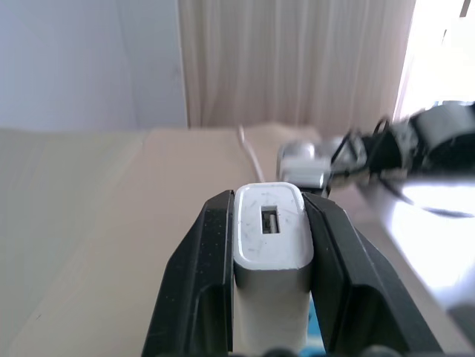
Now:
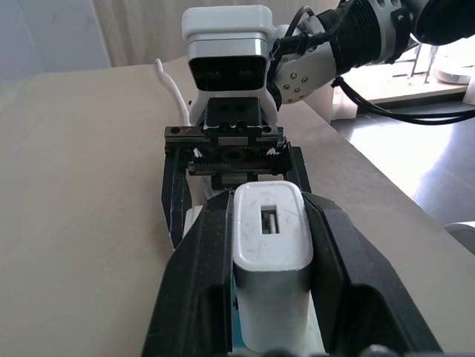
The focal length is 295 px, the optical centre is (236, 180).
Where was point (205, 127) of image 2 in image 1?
hidden
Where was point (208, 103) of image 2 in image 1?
hidden
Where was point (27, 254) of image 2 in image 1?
[165, 272]
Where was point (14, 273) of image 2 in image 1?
[160, 282]
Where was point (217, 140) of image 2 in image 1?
hidden
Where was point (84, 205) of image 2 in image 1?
hidden
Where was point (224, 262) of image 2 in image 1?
on the gripper
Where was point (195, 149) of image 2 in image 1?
hidden
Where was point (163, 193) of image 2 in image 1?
hidden
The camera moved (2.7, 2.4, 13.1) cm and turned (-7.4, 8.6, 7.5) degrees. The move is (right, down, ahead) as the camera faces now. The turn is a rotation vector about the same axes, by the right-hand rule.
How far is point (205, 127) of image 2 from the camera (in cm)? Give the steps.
In image 1: hidden, so can't triangulate
Estimated depth ≈ 17.6 cm
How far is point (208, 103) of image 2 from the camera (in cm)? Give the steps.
In image 1: hidden, so can't triangulate
Estimated depth ≈ 18.5 cm
